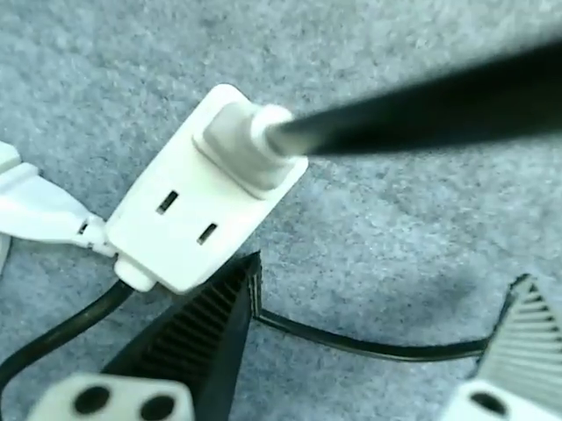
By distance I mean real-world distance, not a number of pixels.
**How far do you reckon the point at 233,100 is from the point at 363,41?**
It comes to 37 mm.

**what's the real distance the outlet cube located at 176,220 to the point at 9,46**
Close to 65 mm.

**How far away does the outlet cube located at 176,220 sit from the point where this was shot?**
It's about 92 mm away.

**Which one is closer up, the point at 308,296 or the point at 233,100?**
Pretty sure it's the point at 233,100.

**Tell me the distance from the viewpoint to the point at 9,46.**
It's 103 mm away.

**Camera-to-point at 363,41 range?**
Approximately 99 mm.

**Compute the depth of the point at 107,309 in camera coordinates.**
Roughly 111 mm from the viewpoint.

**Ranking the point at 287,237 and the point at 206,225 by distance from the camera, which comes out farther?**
The point at 287,237 is farther.

